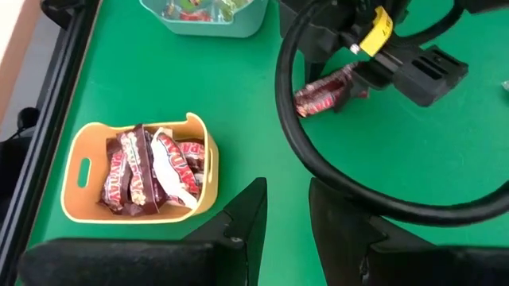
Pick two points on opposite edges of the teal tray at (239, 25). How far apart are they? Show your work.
Physical size ≈ 13.1 cm
Edges: (158, 19), (262, 19)
Apparent size = 262 - 158 = 104 px
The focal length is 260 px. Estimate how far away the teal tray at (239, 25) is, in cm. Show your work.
Depth = focal length × physical size / apparent size = 260 × 13.1 / 104 = 32.8 cm
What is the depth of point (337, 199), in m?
0.081
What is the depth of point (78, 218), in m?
0.248
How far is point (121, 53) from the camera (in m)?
0.376
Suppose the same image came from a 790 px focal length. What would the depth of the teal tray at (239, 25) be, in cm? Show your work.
Depth = focal length × physical size / apparent size = 790 × 13.1 / 104 = 99.5 cm
